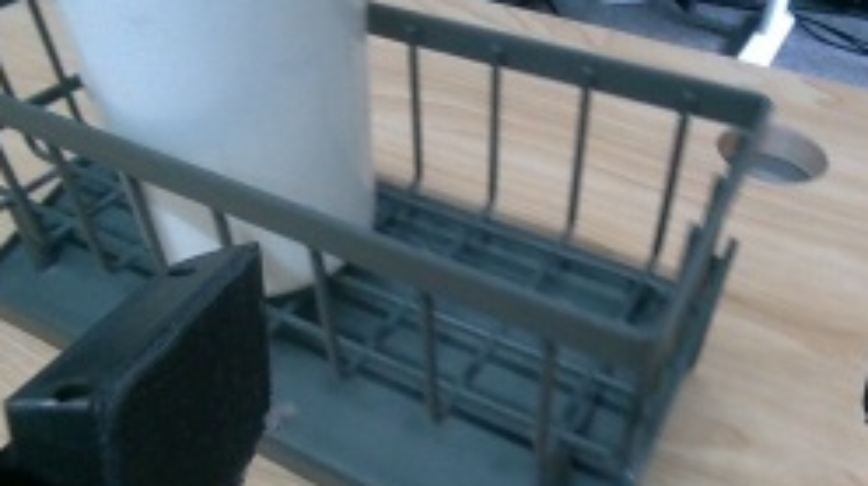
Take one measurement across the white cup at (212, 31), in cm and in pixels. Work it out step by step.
Real size: about 6.0 cm
Edge pixels: (75, 38), (362, 25)
Apparent size = sqrt((362 - 75)^2 + (38 - 25)^2) = 287 px
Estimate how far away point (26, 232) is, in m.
0.25
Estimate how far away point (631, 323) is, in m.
0.22
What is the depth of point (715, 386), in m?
0.24
